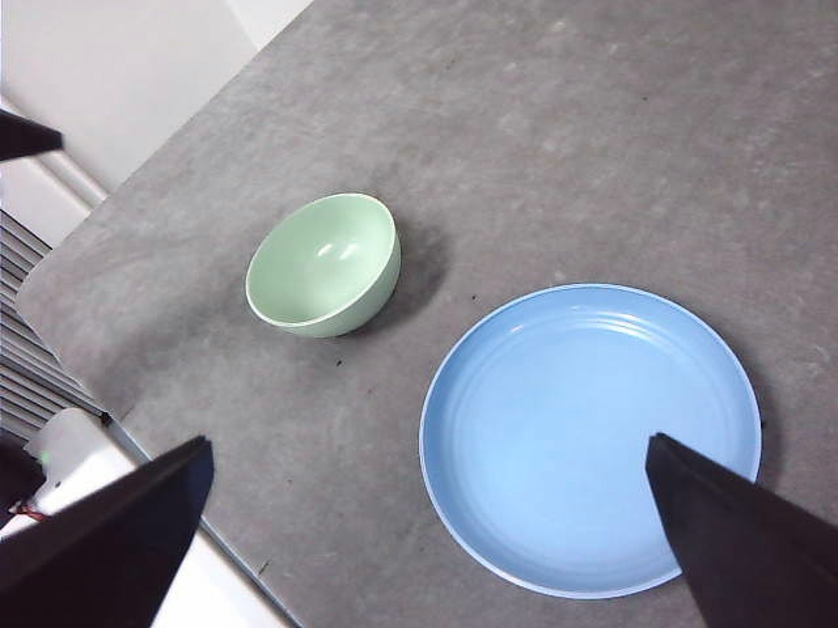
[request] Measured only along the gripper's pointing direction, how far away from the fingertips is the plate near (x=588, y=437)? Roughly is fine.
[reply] Roughly 21 centimeters
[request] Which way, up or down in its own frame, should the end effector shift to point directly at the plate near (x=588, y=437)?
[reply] Down
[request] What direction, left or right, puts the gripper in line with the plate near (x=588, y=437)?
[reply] Right
